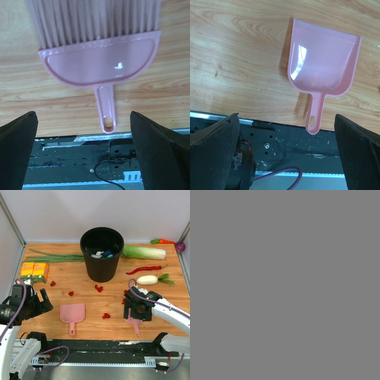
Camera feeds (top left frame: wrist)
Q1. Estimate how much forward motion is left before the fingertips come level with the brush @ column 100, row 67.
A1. 2.3 inches.

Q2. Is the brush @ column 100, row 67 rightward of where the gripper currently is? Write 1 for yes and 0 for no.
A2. 1

